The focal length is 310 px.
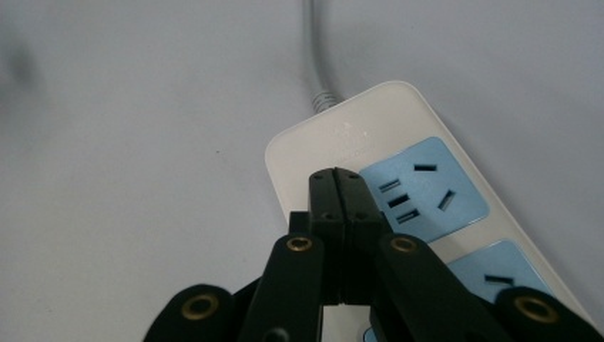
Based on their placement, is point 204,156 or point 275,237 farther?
point 204,156

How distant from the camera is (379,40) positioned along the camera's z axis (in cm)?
17.5

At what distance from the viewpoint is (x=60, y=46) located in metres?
0.270

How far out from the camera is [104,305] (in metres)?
0.157

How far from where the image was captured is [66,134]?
0.220 metres

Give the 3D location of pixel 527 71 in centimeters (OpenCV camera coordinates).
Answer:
(10.6, -4.6, 14.4)

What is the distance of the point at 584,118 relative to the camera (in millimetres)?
129

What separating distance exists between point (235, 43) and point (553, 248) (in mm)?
202

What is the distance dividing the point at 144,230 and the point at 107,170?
56mm

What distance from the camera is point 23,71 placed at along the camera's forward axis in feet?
0.884

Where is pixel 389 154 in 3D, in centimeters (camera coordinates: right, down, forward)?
(3.3, -0.6, 11.7)

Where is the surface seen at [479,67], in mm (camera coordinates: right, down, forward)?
(87, -51, 151)

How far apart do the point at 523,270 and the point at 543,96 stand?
0.291ft

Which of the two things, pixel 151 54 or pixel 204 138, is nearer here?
pixel 204 138

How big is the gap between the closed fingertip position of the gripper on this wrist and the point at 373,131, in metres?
0.031

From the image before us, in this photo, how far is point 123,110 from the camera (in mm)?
214

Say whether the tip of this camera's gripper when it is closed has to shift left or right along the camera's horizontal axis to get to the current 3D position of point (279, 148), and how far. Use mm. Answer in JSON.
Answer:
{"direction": "left", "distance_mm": 18}

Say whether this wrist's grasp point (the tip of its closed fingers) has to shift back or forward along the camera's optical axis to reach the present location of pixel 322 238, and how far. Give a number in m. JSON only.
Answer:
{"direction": "back", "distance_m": 0.037}

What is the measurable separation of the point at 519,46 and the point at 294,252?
0.157 m

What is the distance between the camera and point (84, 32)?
0.269 meters

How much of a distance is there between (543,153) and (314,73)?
0.380ft

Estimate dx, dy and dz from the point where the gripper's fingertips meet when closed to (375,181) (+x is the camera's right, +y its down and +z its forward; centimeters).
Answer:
(1.8, -0.3, 0.2)

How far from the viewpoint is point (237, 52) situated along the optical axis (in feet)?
0.670

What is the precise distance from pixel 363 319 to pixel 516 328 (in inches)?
1.44

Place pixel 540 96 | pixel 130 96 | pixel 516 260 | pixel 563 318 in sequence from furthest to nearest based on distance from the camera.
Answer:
pixel 130 96 > pixel 540 96 > pixel 516 260 > pixel 563 318

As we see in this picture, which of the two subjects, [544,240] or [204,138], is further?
[204,138]

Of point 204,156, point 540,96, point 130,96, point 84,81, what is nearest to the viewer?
point 540,96
